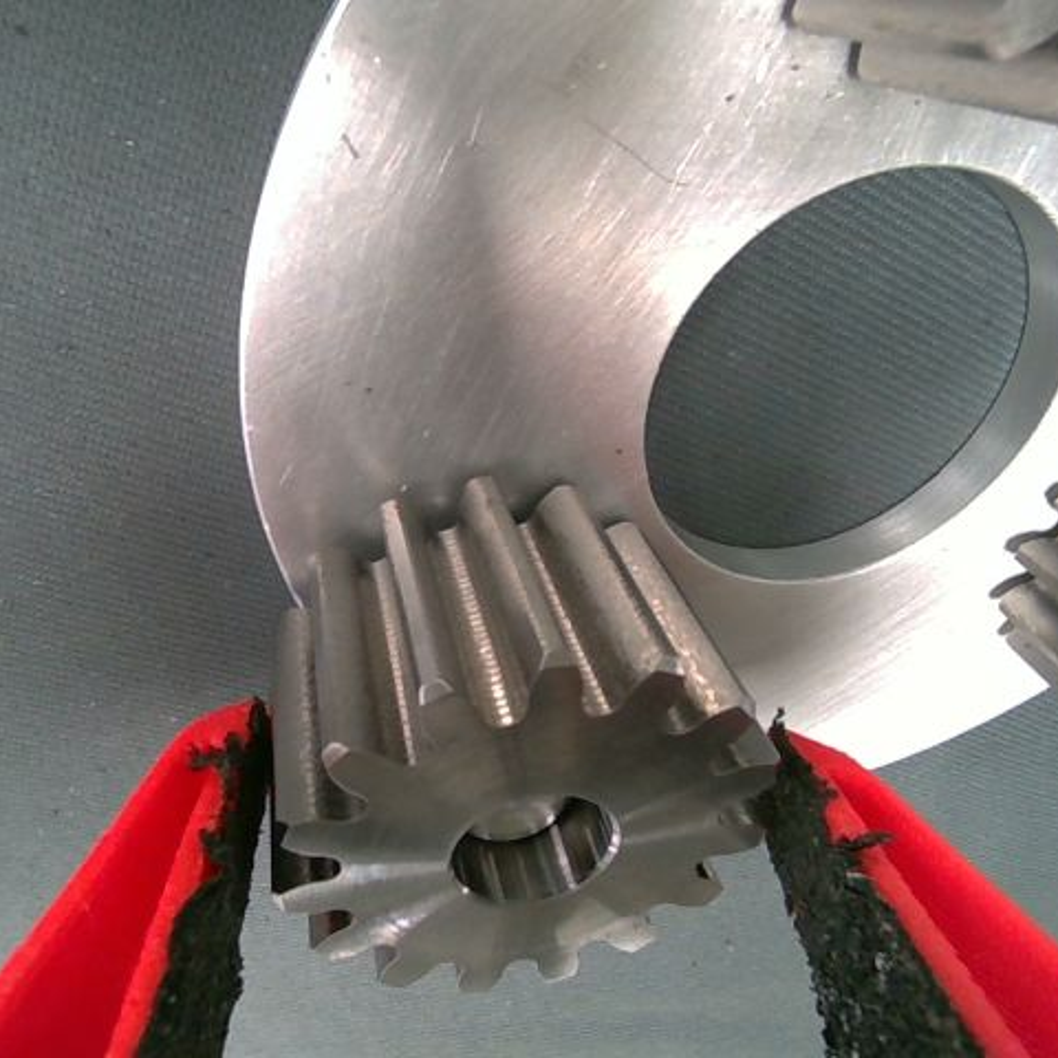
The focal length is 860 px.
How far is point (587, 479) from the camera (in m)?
0.10
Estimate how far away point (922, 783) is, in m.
0.16
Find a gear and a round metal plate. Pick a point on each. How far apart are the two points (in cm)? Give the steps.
Gear: pixel (521, 748), depth ≈ 7.6 cm
Round metal plate: pixel (512, 188), depth ≈ 8.2 cm
Difference across the image ≈ 5.2 cm
Depth difference = 8.2 - 7.6 = 0.6 cm
Total distance = sqrt(difference across the image^2 + depth difference^2) = sqrt(5.2^2 + 0.6^2) = 5.2 cm
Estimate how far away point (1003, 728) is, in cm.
15.5
